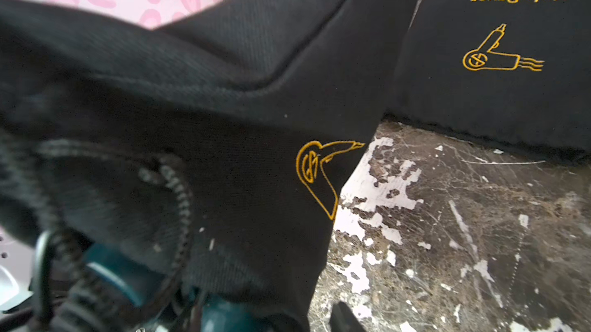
Aligning the TCP with the black drawstring pouch located at (517, 51) requires a shift to the right.
From where the picture was taken, the black drawstring pouch located at (517, 51) is about 31 centimeters away.
Per the wrist feed, pointing the jaws at the black drawstring pouch located at (517, 51) needs a move up.
